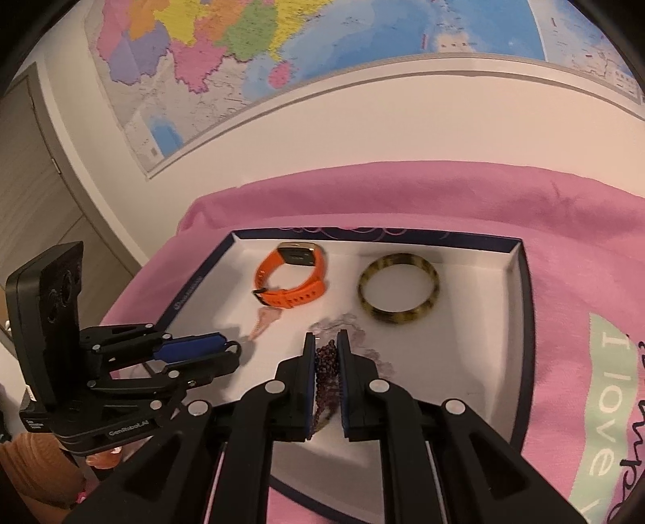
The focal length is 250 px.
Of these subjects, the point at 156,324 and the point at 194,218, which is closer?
the point at 156,324

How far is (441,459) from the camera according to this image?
0.181 ft

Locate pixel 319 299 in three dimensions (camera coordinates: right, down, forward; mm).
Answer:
(-4, 17, 200)

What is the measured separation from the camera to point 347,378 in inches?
3.31

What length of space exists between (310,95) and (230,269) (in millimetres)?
223

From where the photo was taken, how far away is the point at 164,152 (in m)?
0.391

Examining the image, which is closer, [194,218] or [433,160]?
[433,160]

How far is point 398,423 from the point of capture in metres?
0.060

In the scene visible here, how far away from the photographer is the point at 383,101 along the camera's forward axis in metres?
0.195

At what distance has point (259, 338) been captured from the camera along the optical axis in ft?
0.634

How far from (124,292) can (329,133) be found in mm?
475

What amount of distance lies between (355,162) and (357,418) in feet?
0.879

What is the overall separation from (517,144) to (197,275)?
363 mm

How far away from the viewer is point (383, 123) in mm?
215

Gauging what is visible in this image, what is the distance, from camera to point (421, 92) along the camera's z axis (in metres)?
0.170

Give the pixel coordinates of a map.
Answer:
(282, 61)

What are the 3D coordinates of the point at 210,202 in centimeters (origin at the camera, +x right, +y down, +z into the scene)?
(-21.2, -14.3, 41.2)

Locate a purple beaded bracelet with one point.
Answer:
(327, 363)

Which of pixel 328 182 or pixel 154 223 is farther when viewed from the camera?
pixel 154 223

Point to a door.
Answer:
[28, 181]
